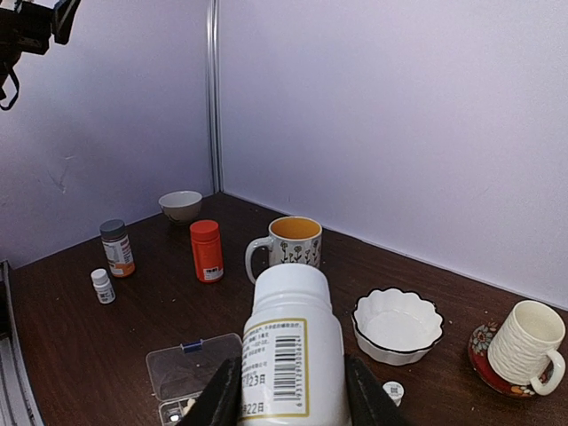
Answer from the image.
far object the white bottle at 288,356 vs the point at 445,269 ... The point at 445,269
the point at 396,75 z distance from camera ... 22.1 inches
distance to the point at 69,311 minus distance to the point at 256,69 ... -14.6 inches
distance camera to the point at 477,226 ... 21.3 inches
